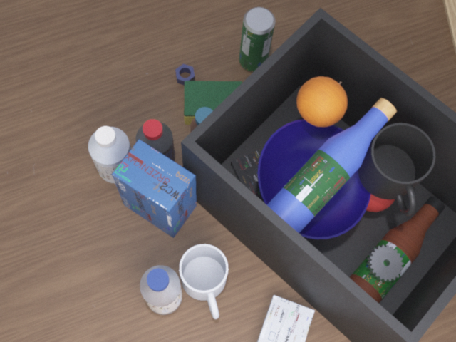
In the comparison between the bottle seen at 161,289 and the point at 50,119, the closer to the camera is the bottle seen at 161,289.
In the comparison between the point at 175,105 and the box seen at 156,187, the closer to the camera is the box seen at 156,187.
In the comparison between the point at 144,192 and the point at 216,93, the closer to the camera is the point at 144,192.
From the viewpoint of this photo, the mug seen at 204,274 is 101.2 cm away.
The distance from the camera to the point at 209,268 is 101.6 cm.
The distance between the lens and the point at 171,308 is 95.1 cm.
